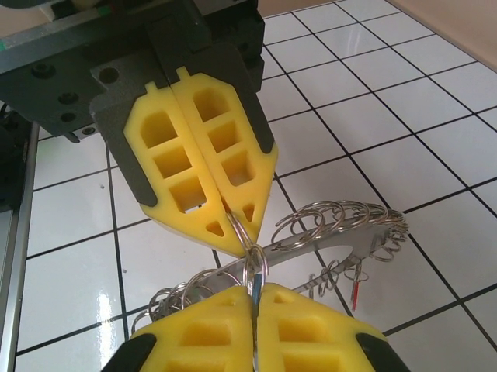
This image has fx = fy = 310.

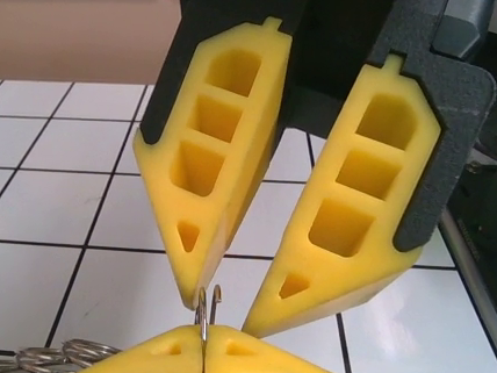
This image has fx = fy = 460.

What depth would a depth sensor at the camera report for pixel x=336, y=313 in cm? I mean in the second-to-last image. 7 cm
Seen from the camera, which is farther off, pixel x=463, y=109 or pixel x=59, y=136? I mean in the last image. Pixel x=59, y=136
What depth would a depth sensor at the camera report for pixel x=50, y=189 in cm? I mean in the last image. 42 cm
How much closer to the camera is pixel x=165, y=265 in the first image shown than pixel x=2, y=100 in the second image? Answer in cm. 23 cm
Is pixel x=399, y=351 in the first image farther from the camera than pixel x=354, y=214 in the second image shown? Yes
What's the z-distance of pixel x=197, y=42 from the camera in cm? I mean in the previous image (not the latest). 10 cm
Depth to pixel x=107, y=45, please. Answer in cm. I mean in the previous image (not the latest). 10 cm
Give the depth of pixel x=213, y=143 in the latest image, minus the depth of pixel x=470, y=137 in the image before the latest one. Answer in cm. -30 cm
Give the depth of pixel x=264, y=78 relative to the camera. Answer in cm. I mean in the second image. 10 cm
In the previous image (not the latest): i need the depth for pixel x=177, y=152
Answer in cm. 10 cm
